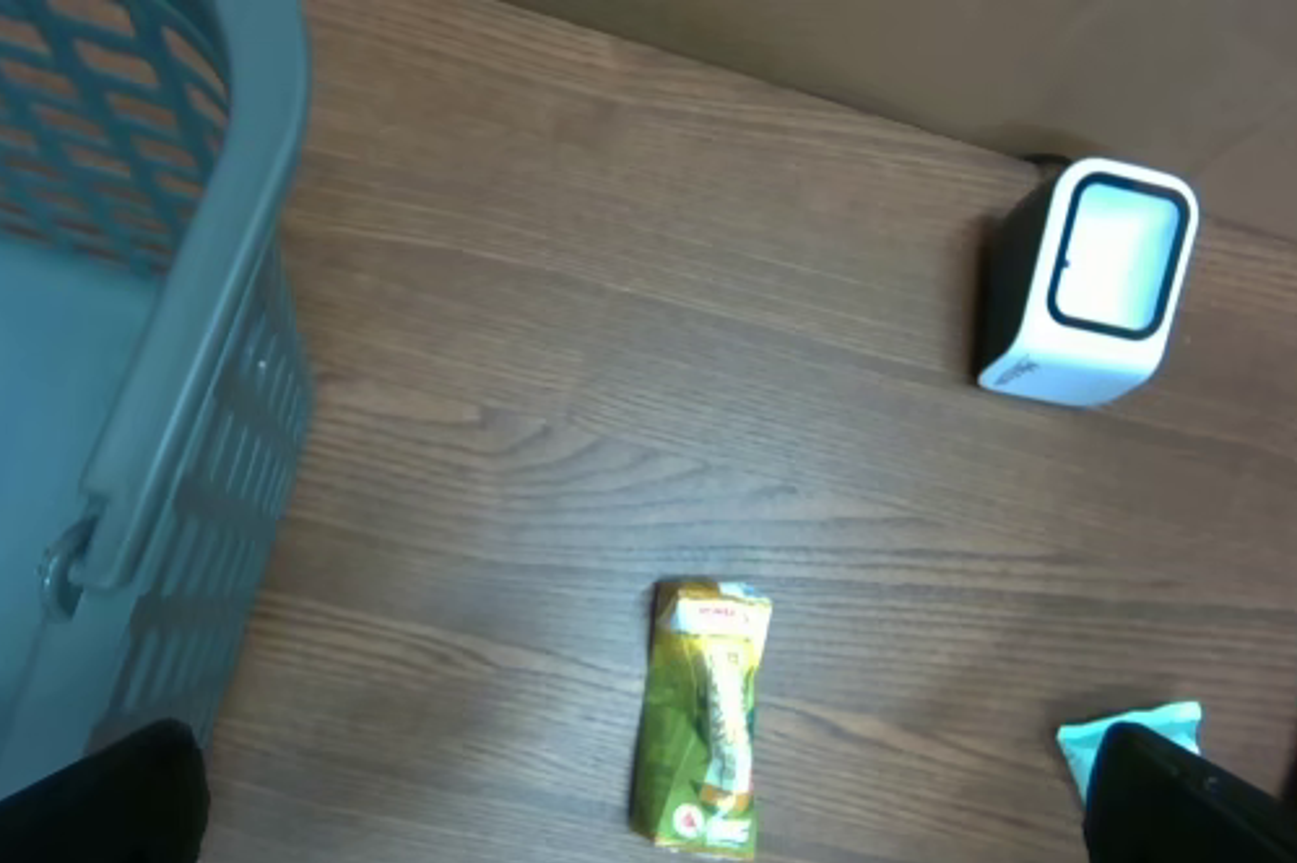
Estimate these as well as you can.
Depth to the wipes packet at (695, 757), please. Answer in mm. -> 421
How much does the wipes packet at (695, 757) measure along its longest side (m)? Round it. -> 0.13
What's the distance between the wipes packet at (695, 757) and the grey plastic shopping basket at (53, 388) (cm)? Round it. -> 37
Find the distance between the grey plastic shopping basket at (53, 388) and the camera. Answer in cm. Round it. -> 42
